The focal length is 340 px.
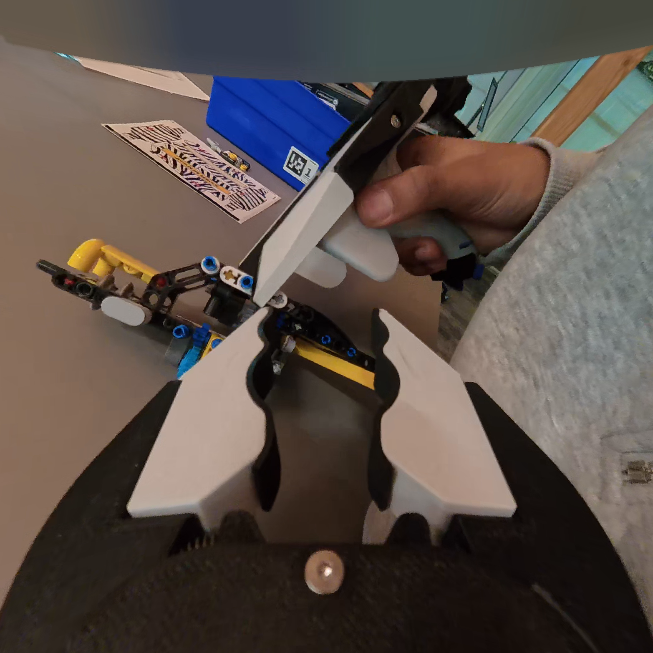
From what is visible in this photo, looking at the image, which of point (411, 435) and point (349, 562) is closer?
point (349, 562)

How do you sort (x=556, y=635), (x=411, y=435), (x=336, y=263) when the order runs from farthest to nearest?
(x=336, y=263) > (x=411, y=435) > (x=556, y=635)

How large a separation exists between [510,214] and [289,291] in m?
0.171

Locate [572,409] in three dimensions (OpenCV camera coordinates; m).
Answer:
(0.111, 0.038, 0.147)

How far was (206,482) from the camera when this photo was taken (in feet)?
0.215

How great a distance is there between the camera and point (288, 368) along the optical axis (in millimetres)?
228

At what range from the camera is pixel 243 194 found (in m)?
0.364

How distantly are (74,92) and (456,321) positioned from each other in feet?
5.837

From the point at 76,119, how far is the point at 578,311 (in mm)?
397

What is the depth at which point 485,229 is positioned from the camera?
0.692 feet

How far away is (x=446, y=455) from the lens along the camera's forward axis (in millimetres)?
71

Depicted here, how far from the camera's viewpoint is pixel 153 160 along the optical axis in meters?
0.319

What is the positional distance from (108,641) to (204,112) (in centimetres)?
55.2

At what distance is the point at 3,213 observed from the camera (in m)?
0.196

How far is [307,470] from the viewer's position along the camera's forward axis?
0.598 ft

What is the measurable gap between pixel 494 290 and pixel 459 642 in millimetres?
202

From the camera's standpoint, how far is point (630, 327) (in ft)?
0.459

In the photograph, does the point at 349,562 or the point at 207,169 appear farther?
the point at 207,169

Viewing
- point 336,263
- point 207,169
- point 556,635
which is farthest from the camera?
point 207,169

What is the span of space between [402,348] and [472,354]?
118 millimetres

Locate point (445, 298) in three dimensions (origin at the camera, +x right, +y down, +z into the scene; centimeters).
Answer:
(75.2, -16.3, 209.2)

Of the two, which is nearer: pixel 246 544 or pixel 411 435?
pixel 246 544

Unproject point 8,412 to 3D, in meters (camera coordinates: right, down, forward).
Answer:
(-0.124, 0.034, 0.133)
